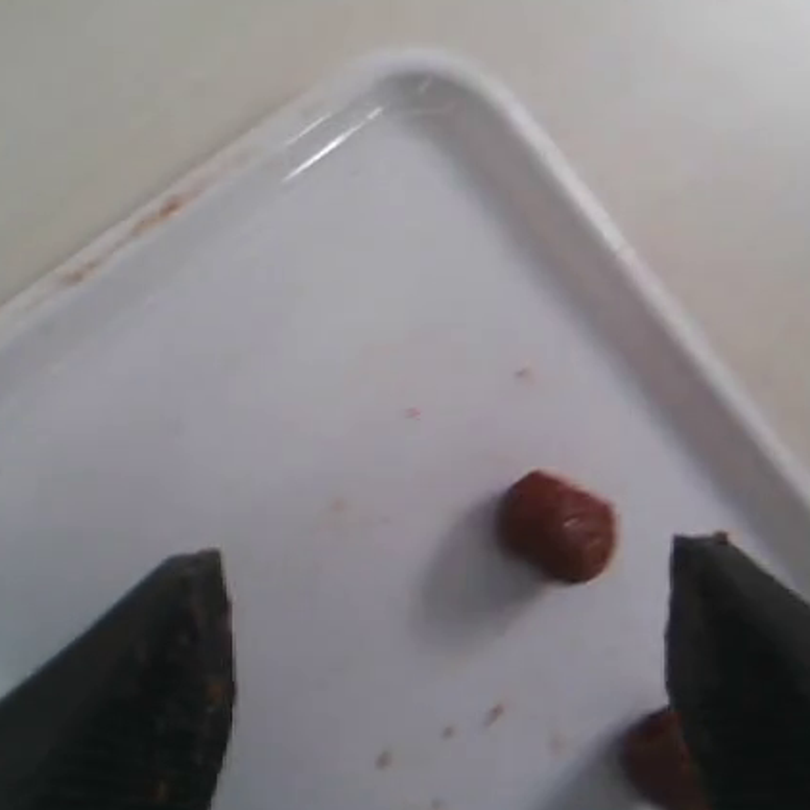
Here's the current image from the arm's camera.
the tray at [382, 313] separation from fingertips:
4.8 in
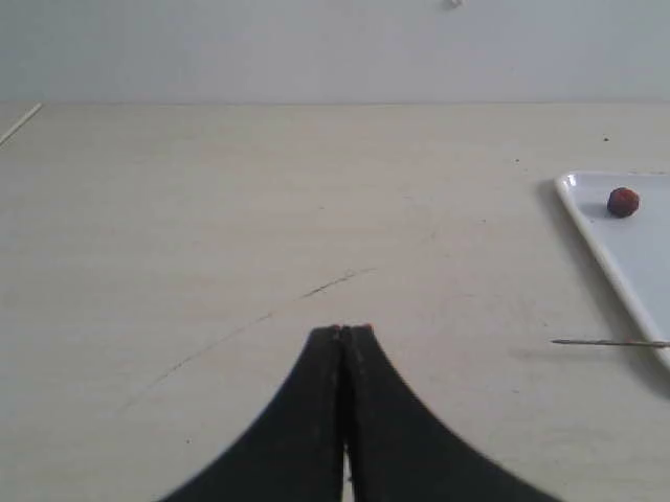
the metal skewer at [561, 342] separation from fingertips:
10.8 in
